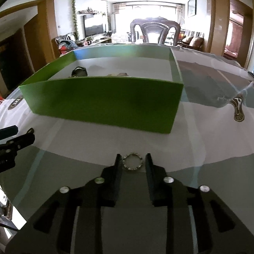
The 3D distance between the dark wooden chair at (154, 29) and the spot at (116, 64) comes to 88.1 cm.
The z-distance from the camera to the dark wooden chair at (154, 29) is 77.7 cm.
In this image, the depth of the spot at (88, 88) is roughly 12.5 cm.
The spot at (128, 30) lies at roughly 426.5 cm from the camera.
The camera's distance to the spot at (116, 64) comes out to 29.2 cm.
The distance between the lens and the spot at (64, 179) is 11.8 cm.
